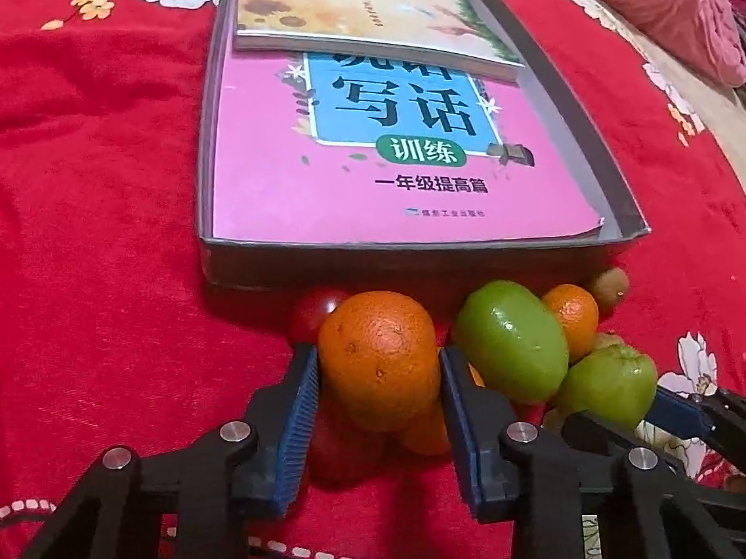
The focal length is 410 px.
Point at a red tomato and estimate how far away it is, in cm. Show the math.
Position in the image: (317, 303)
Edges: (290, 343), (332, 286)
Size in the image = √((332 - 290)² + (343 - 286)²) = 71 px
Real size ≈ 2.6 cm
Distance = focal length × real size / size in the image = 410 × 2.6 / 71 = 15.0 cm
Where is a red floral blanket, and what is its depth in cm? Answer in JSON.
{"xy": [43, 317], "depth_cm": 10.8}
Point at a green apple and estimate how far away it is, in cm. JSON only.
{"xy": [506, 332], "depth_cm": 14.6}
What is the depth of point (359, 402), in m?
0.100
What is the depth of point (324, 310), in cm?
14.0
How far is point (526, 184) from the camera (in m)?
0.221
